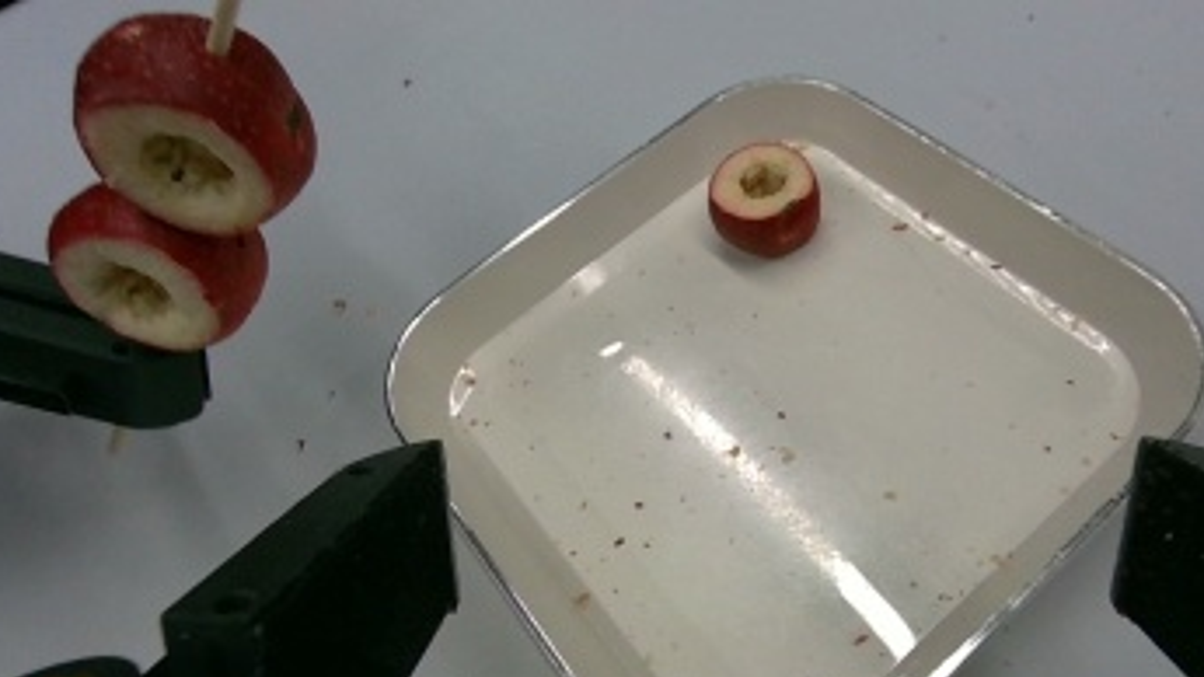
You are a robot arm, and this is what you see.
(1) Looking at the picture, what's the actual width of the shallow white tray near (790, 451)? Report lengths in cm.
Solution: It measures about 15.1 cm.
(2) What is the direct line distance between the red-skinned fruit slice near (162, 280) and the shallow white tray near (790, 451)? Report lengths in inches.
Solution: Around 4.9 in.
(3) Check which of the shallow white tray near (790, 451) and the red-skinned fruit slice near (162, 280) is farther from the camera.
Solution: The shallow white tray is further.
